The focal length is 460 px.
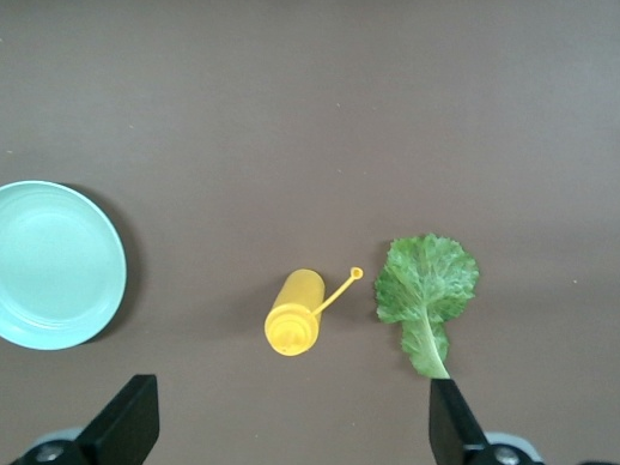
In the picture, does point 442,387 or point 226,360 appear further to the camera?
point 226,360

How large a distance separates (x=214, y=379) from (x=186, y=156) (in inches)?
10.68

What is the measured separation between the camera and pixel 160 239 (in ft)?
1.815

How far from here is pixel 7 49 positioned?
531 millimetres

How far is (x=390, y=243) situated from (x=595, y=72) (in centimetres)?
29.5

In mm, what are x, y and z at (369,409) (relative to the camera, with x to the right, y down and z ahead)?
(73, 216, 569)

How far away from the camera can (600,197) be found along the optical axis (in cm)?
51.2

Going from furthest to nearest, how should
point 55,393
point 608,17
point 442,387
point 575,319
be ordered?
1. point 55,393
2. point 575,319
3. point 608,17
4. point 442,387

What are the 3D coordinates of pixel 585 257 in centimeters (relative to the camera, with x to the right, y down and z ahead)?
(32.1, 2.8, 52.3)

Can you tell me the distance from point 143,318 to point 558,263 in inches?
19.58

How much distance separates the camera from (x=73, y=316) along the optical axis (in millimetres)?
566

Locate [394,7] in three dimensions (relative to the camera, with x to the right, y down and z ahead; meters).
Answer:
(0.093, -0.246, 0.496)

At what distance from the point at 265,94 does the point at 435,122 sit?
194 millimetres

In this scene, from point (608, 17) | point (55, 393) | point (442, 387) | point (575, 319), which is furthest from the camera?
point (55, 393)

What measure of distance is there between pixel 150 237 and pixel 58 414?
0.260m

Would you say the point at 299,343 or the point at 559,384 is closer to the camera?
the point at 299,343

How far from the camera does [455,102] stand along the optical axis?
507mm

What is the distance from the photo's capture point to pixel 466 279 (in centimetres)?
52.4

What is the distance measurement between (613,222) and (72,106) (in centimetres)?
63.6

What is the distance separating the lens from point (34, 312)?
57.0 cm

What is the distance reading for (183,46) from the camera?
0.517 metres

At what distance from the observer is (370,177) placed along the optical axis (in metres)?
0.526

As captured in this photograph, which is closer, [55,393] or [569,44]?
[569,44]
